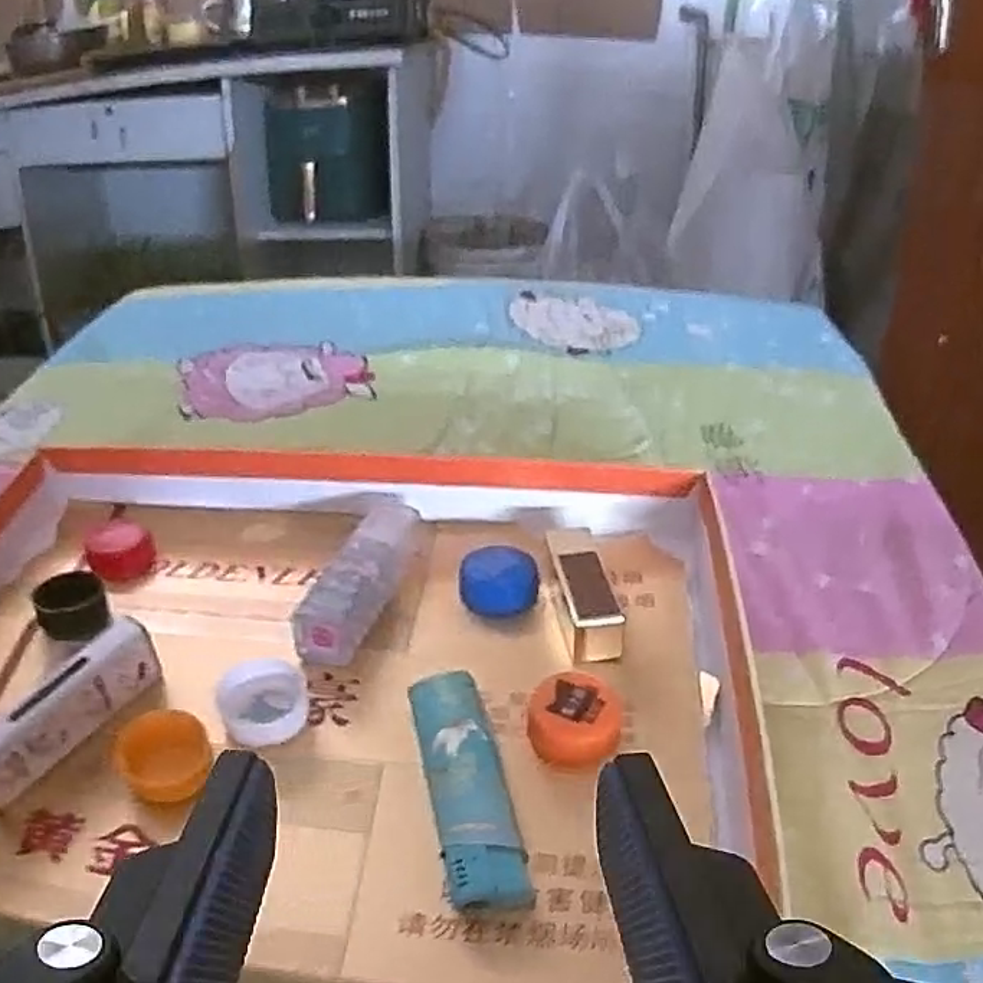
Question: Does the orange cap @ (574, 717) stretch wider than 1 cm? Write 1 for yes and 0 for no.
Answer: 1

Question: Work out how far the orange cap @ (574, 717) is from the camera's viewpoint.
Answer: 26.7 cm.

